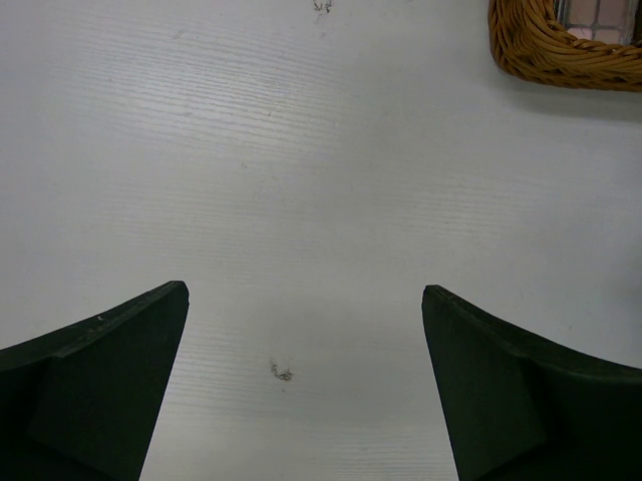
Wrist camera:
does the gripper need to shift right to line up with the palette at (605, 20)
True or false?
True.

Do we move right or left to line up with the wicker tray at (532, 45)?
Right.

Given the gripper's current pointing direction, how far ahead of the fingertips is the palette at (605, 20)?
Approximately 21.0 centimetres.

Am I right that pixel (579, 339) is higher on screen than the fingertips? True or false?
False.

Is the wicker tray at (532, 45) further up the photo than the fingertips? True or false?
True.

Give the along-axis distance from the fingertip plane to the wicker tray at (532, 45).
Approximately 17.8 centimetres.

